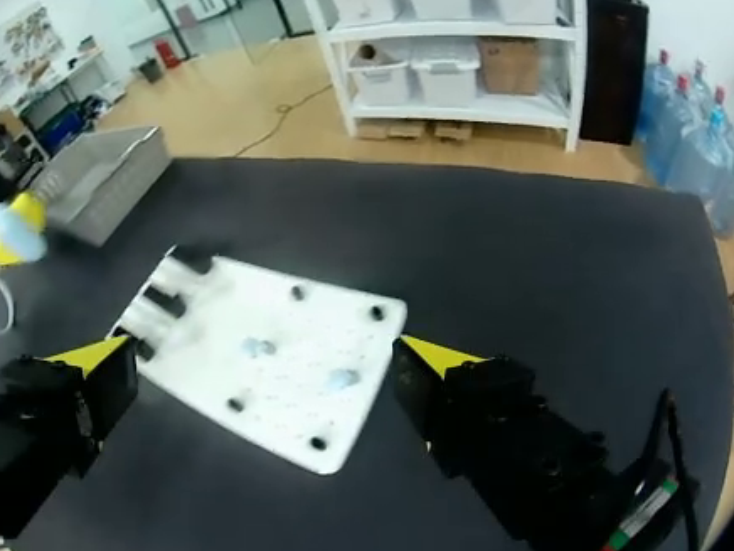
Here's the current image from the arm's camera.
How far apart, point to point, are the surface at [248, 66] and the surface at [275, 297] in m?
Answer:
approximately 3.22 m
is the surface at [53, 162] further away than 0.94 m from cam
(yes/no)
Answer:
no
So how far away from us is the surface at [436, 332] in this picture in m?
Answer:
approximately 0.30 m
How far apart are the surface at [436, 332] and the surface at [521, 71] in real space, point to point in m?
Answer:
approximately 1.56 m
